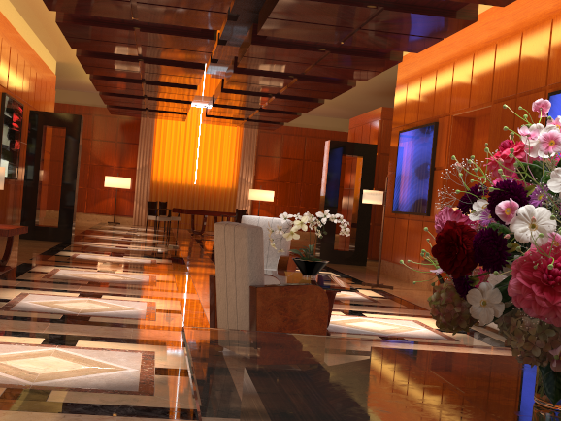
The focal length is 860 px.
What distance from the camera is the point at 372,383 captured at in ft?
6.19

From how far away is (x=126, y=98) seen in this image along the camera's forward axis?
2037 centimetres

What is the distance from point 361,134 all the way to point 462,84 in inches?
351

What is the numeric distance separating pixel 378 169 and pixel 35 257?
29.9ft

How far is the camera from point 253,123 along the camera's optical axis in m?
24.0

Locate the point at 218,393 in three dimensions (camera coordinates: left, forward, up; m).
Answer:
(0.12, 1.66, -0.35)

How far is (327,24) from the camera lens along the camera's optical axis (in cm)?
1027

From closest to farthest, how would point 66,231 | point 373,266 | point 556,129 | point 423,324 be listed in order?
point 556,129, point 423,324, point 66,231, point 373,266

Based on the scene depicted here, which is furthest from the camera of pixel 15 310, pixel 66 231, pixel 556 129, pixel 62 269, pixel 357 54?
pixel 66 231

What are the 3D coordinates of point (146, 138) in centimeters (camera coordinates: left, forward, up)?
(439, 2814, 236)

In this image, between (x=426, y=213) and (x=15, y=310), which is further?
(x=426, y=213)

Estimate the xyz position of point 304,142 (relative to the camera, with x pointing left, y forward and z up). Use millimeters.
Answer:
(-802, 29054, 2307)

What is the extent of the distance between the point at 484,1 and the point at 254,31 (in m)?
4.19

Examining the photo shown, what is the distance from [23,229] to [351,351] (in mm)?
9374

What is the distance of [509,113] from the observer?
416 inches

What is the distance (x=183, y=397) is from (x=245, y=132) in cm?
2413

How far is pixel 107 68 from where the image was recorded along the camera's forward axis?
15.6 meters

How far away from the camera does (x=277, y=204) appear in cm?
2897

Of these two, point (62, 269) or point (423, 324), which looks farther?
point (62, 269)

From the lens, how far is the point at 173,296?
9.47 meters

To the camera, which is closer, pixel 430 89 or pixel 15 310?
pixel 15 310

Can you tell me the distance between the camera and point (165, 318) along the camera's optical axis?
304 inches

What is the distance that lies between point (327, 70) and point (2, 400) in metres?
9.99
